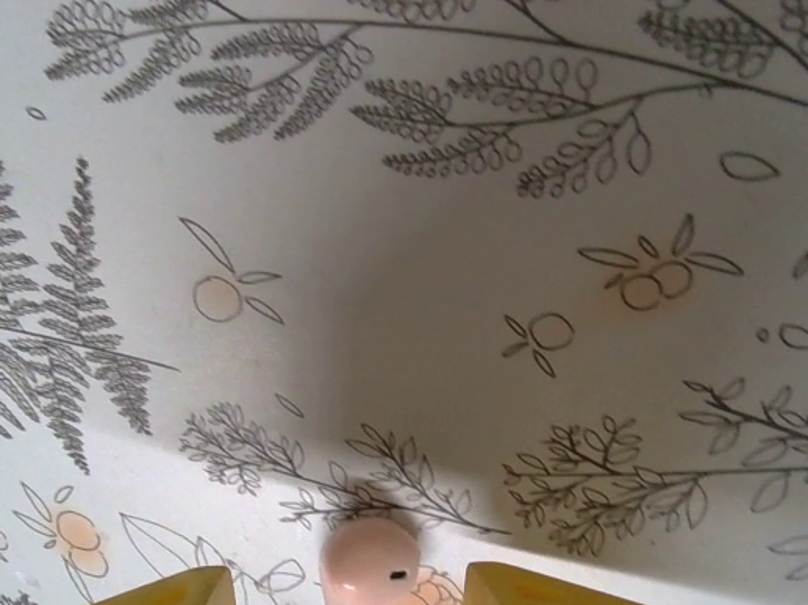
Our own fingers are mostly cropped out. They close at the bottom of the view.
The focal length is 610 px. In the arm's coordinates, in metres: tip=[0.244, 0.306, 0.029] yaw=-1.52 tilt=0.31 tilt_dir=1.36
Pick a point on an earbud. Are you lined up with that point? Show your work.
Earbud: at (371, 562)
Where the gripper would land: (367, 549)
Error right in the picture ~ 0.001 m
Error up in the picture ~ -0.002 m
Picture right, in the arm's axes = (cos(yaw), sin(yaw)) = (cos(-1.52), sin(-1.52)) = (0.051, -0.999)
Picture up, in the arm's axes = (-sin(yaw), cos(yaw)) = (0.999, 0.051)
Move = error right * picture right + error up * picture up = 0.001 * (0.051, -0.999) + (-0.002) * (0.999, 0.051) = (-0.002, -0.001) m
New position = tip + move = (0.244, 0.306) + (-0.002, -0.001) = (0.242, 0.305) m
Distance to move = sqrt((-0.002)**2 + (-0.001)**2) = 0.002 m
Lined up (within 0.02 m)? 0.002 < 0.02, so yes
